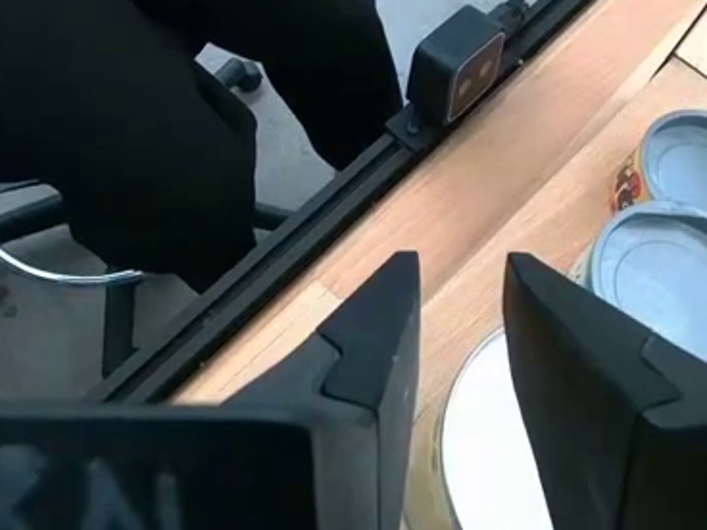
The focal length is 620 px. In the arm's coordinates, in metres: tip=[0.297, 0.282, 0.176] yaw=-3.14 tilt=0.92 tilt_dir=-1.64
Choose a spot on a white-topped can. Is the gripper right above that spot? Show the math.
White-topped can: at (471, 444)
Where the gripper would land: (388, 453)
Gap right in the image ≈ 0.009 m
Gap up in the image ≈ -0.019 m
Image right, in the arm's axes = (cos(yaw), sin(yaw)) = (cos(-3.14), sin(-3.14)) = (-1.000, -0.002)
Image up, in the arm's axes = (-sin(yaw), cos(yaw)) = (0.002, -1.000)
Move = gap right · image right + gap up · image up = 0.009 · (-1.000, -0.002) + (-0.019) · (0.002, -1.000) = (-0.009, 0.019) m
New position = tip + move = (0.297, 0.282) + (-0.009, 0.019) = (0.288, 0.301) m
Distance to move = √((-0.009)² + 0.019²) = 0.021 m
Lined up (within 0.02 m)? 0.021 ≥ 0.02, so no
